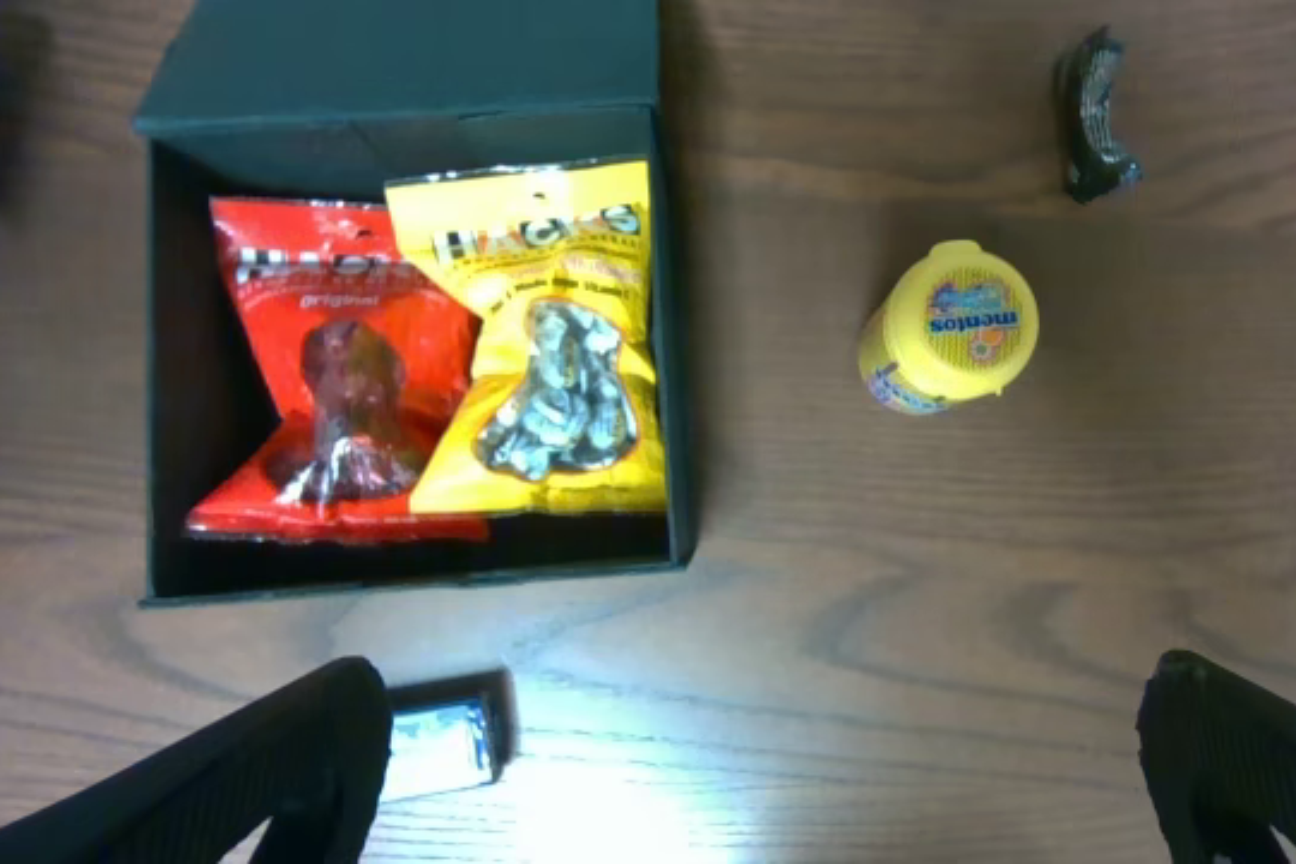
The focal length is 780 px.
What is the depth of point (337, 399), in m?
0.317
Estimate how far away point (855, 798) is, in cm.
35.8
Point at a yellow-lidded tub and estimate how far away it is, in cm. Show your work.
Location: (949, 337)
Edges: (897, 286), (1001, 390)
Span in the image = √((1001 − 897)² + (390 − 286)²) = 147 px
Real span ≈ 5.4 cm
Distance from the camera = focal length × real span ÷ span in the image = 780 × 5.4 ÷ 147 = 28.7 cm
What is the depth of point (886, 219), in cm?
38.4
